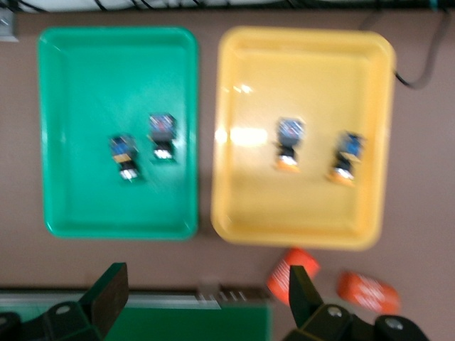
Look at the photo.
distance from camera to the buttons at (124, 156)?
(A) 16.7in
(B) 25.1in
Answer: (A) 16.7in
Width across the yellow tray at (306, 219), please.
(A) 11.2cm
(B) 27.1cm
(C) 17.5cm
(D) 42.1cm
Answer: (B) 27.1cm
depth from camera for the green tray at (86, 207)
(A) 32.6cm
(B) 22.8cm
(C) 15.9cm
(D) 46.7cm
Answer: (D) 46.7cm
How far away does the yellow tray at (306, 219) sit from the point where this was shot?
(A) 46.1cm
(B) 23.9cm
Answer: (A) 46.1cm
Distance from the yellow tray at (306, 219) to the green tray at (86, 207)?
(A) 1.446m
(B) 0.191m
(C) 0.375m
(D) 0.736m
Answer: (C) 0.375m
